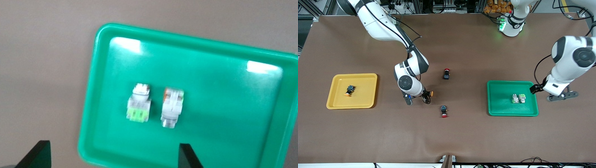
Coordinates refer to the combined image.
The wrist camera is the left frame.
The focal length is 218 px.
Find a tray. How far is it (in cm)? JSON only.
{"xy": [216, 149], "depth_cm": 38.0}
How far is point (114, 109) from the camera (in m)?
0.400
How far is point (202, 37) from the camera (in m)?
0.367
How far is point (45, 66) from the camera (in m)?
0.410
